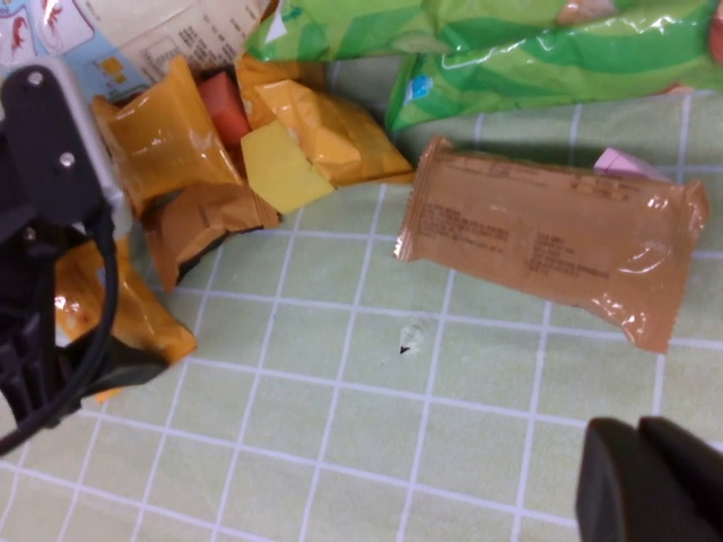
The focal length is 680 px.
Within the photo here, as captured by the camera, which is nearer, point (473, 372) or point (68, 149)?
point (68, 149)

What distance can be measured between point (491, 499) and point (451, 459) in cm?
2.4

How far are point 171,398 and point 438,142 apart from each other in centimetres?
19.8

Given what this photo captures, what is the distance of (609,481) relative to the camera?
0.100m

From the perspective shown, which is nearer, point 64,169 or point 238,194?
point 64,169

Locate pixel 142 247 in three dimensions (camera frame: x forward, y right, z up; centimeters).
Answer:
(42.6, -13.4, 2.4)

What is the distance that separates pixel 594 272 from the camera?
0.852 ft

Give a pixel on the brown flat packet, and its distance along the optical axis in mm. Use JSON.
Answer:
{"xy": [548, 243], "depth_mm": 275}

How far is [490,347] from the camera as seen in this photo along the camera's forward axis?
1.029 feet

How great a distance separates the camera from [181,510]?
0.349 metres

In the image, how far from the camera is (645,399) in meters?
0.281

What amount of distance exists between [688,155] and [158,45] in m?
0.269

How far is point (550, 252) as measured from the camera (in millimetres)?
274

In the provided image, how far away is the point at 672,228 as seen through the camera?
0.247 meters

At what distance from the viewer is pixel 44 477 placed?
393mm

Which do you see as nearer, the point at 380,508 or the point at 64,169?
the point at 64,169

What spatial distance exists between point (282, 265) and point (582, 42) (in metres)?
0.185

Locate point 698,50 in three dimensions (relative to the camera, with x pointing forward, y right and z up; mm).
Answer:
(275, 135, 94)
